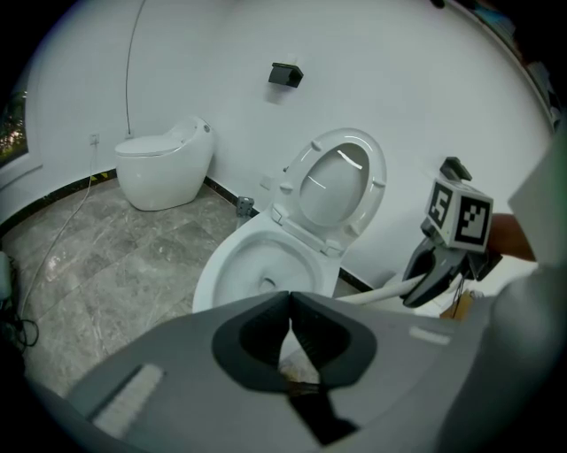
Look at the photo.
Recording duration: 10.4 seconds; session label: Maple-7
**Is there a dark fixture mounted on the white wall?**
Yes, there is one.

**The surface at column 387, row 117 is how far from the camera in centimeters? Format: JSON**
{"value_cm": 50.0}

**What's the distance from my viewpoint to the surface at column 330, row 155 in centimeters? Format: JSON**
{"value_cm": 44.4}

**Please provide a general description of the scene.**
The scene shows a room with white walls and a grey tiled floor, containing two white toilets, one with its lid raised and the other closed. A dark fixture is mounted on the wall, and a cord runs along the floor on the left. On the right, a gripper bearing a black-and-white marker cube holds a white stick-like handle.

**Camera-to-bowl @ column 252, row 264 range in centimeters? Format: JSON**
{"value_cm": 52.2}

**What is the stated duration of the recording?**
10.4 seconds

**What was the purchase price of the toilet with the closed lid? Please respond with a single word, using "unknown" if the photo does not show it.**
Unknown

